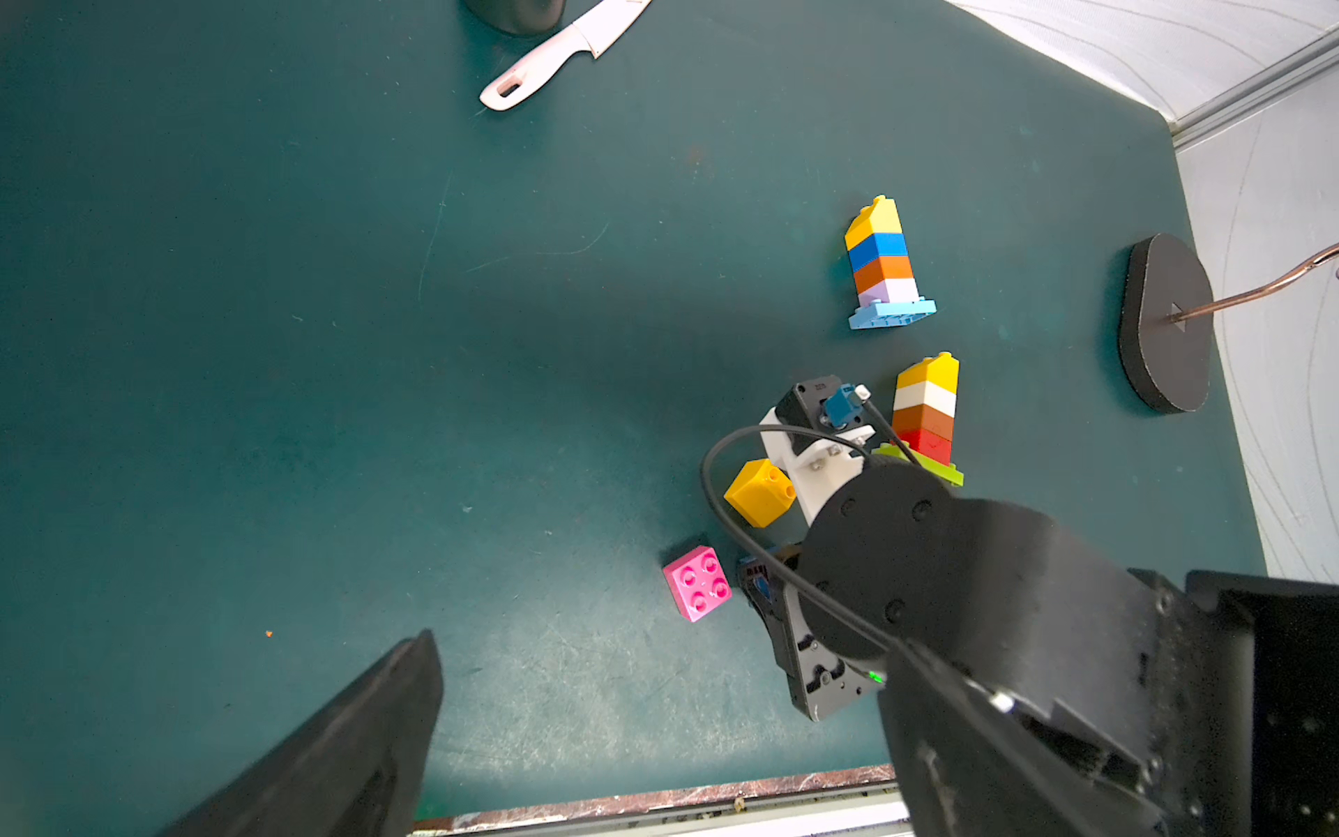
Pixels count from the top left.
With fingers that open to 67 millimetres, is the pink square lego brick at (699, 588) narrow enough for the gripper to close around it?
A) No
B) Yes
B)
camera frame: the location of the pink square lego brick at (699, 588) relative to the yellow brick at (760, 495), as left/right, up/down, forward/back distances?
A) 41 millimetres to the left, then 52 millimetres down, then 13 millimetres back
B) 41 millimetres to the right, then 52 millimetres down, then 13 millimetres back
C) 41 millimetres to the left, then 52 millimetres up, then 13 millimetres back
D) 41 millimetres to the right, then 52 millimetres up, then 13 millimetres back
A)
